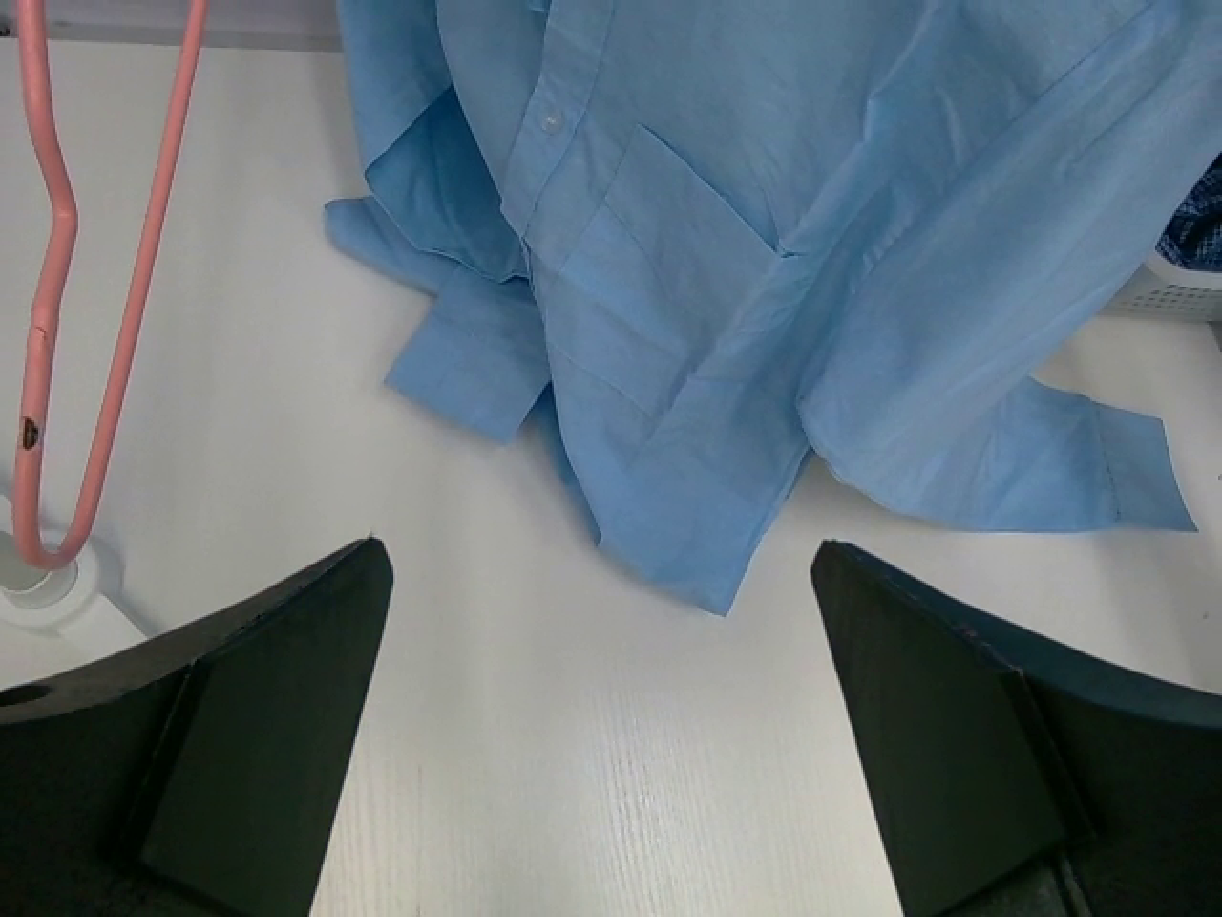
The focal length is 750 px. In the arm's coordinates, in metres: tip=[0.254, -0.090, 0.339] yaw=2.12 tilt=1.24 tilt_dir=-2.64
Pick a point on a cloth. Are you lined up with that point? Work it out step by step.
Cloth: at (795, 228)
Where the gripper would land if lowered straight down: (517, 688)
Offset right in the image ≈ 0.097 m
Offset up in the image ≈ 0.178 m
Image right, in the arm's axes = (cos(yaw), sin(yaw)) = (cos(2.12), sin(2.12)) = (-0.522, 0.853)
Image up, in the arm's axes = (-sin(yaw), cos(yaw)) = (-0.853, -0.522)
Move = offset right * image right + offset up * image up = 0.097 * (-0.522, 0.853) + 0.178 * (-0.853, -0.522) = (-0.202, -0.010) m
Goal = tip + move = (0.254, -0.090) + (-0.202, -0.010) = (0.052, -0.100) m
Distance to move = sqrt((-0.202)^2 + (-0.010)^2) = 0.202 m
Lined up (within 0.02 m)? 0.202 >= 0.02, so no
